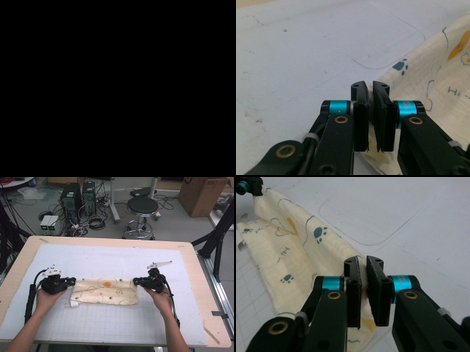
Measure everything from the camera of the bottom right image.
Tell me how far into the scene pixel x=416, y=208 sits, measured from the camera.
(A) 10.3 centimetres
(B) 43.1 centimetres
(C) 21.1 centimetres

C

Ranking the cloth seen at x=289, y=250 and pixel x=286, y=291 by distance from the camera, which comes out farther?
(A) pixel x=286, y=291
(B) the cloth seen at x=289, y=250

B

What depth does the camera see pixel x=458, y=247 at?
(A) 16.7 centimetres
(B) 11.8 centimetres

A

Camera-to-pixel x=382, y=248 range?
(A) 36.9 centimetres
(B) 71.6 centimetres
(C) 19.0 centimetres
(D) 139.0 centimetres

C

